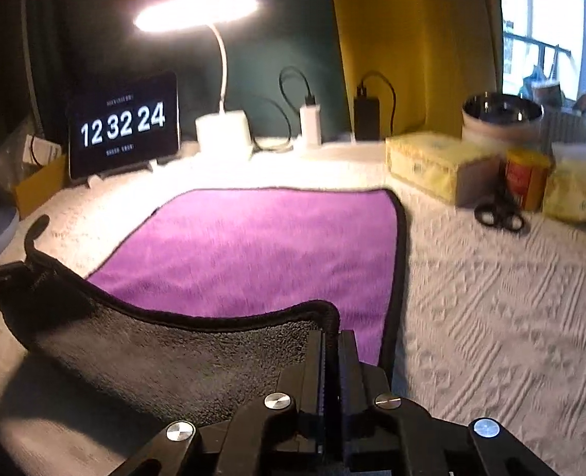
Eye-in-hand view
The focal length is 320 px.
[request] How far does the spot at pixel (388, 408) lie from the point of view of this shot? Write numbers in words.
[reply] Seven centimetres
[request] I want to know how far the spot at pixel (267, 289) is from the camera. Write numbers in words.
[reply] Twenty-four centimetres
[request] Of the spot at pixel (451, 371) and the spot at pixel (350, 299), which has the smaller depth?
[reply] The spot at pixel (451, 371)
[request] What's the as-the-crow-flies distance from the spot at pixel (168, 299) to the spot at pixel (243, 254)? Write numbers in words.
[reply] Eight centimetres
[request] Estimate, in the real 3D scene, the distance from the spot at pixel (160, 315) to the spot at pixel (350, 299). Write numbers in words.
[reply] Thirteen centimetres
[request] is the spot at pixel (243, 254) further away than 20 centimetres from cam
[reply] Yes
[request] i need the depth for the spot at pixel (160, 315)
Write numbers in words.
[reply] Nineteen centimetres
